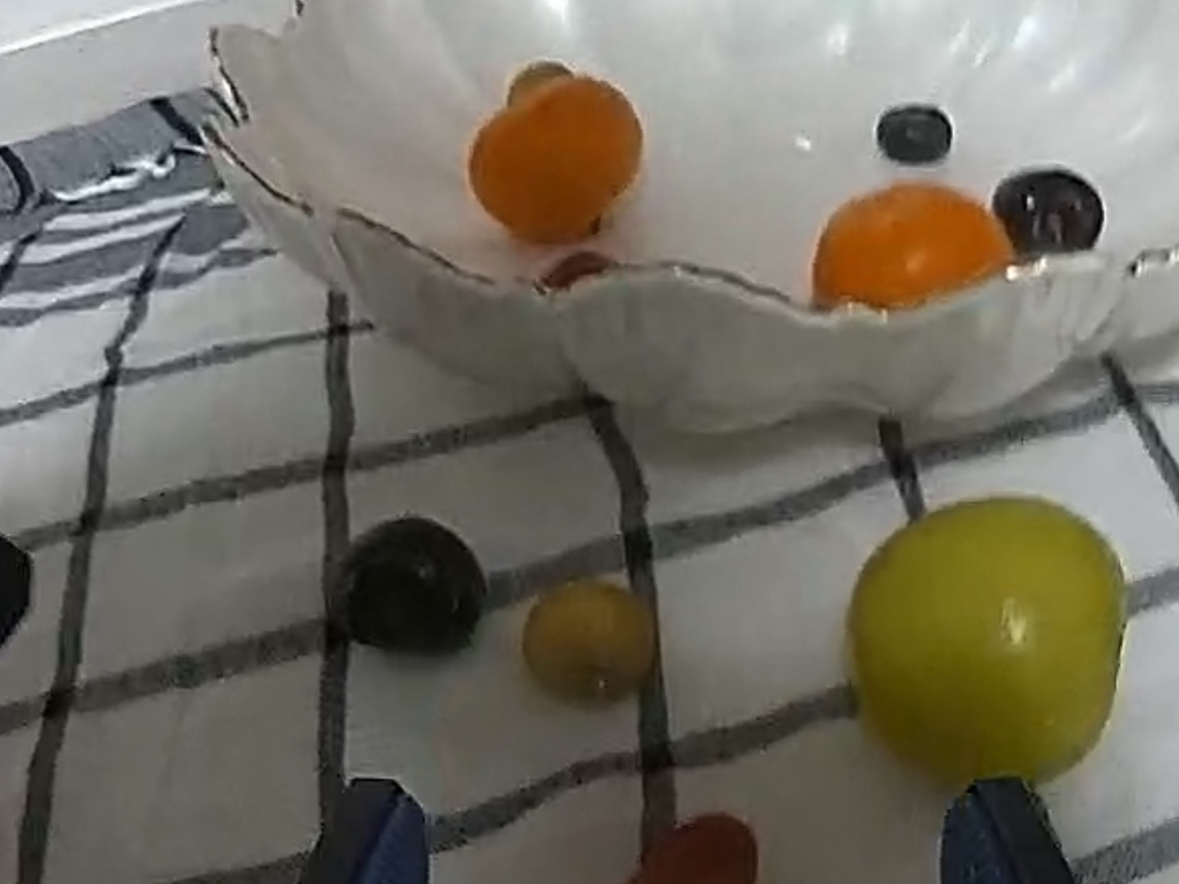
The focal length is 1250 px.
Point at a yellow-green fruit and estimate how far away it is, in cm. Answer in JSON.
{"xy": [985, 634], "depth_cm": 18.4}
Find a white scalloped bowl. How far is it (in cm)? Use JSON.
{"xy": [761, 23], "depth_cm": 40.4}
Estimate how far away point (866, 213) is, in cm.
26.8
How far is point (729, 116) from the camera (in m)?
0.381
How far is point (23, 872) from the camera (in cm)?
19.5
